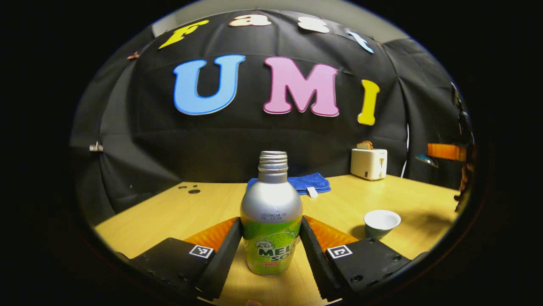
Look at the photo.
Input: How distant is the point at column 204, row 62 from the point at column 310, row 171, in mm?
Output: About 758 mm.
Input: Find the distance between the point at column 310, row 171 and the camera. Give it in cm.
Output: About 59.3 cm.
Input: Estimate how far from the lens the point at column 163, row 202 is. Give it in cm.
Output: About 33.1 cm.
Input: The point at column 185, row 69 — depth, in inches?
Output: About 16.3 in.
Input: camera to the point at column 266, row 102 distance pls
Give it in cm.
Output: About 49.3 cm.
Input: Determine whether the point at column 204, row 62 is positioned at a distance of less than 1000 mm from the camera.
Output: Yes.
